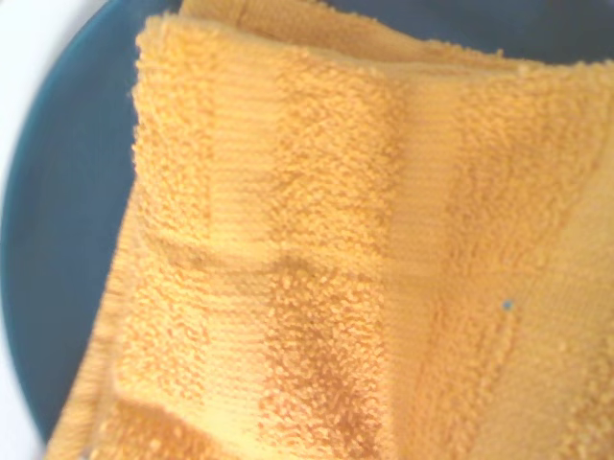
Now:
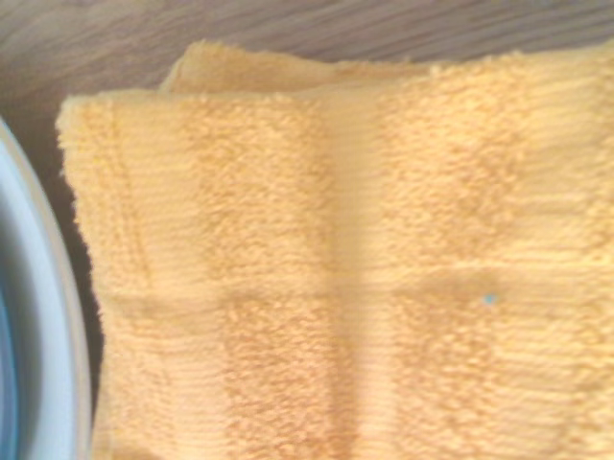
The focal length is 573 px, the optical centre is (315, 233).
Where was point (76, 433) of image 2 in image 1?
out of view
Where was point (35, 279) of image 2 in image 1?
out of view
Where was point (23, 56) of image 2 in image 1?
out of view
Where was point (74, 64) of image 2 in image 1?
out of view
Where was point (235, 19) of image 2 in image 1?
out of view
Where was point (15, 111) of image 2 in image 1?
out of view
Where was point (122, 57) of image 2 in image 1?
out of view
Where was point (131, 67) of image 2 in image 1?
out of view
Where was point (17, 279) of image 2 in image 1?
out of view
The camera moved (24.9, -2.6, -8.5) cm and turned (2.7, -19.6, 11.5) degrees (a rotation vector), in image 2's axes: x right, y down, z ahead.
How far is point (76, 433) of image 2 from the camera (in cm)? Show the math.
Same point in image 1: out of view, so can't triangulate
Depth ≈ 19.1 cm
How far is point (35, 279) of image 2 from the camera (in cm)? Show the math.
Same point in image 1: out of view, so can't triangulate
Depth ≈ 19.2 cm
